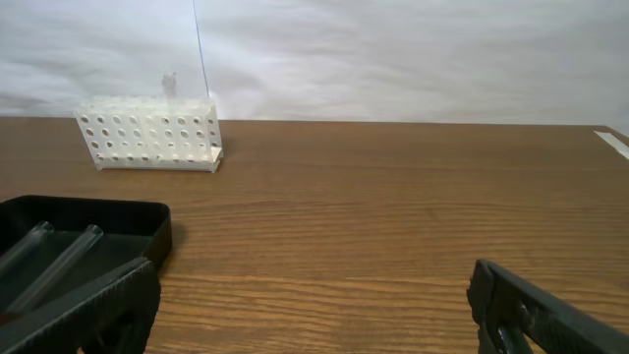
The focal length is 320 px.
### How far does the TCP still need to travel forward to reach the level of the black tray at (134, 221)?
About 17.8 cm.

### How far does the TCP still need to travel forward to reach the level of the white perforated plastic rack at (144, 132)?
About 32.3 cm.

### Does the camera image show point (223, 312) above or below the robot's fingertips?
In the camera image, point (223, 312) is below the robot's fingertips.

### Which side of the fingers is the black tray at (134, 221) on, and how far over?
Close to 20.4 cm left.

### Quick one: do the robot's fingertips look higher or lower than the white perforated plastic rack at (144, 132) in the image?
In the image, the robot's fingertips appear lower than the white perforated plastic rack at (144, 132).

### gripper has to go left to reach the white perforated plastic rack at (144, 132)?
Yes.

